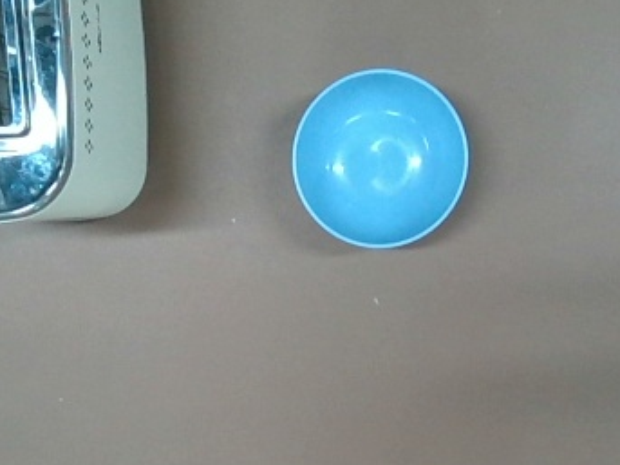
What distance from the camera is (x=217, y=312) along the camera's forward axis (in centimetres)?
61.3

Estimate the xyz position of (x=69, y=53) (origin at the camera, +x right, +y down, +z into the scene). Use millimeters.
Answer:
(-146, -107, 447)

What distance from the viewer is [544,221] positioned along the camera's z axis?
589 mm

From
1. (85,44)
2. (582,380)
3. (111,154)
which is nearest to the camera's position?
(85,44)

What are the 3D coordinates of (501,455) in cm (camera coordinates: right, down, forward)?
(17.0, 19.7, 59.7)

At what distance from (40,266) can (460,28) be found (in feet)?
1.346

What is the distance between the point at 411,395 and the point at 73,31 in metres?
0.384

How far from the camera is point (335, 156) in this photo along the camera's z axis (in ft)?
1.910

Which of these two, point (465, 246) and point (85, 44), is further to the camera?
point (465, 246)

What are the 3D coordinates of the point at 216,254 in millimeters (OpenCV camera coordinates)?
(-81, 20, 612)

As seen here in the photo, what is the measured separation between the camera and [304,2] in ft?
1.965

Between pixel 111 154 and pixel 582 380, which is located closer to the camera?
pixel 111 154

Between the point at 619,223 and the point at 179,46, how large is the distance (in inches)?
15.58

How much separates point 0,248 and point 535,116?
472 mm

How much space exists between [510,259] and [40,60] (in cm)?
38.6

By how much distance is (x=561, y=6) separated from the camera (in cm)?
58.2

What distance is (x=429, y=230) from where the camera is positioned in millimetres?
555

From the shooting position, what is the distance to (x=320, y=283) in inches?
23.87

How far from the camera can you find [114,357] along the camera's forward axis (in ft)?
2.038

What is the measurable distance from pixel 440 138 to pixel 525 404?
0.241m

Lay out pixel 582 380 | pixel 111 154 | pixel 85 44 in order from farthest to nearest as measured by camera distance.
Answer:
pixel 582 380 > pixel 111 154 > pixel 85 44

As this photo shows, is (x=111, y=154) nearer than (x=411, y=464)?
Yes

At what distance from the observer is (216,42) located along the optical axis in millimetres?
606
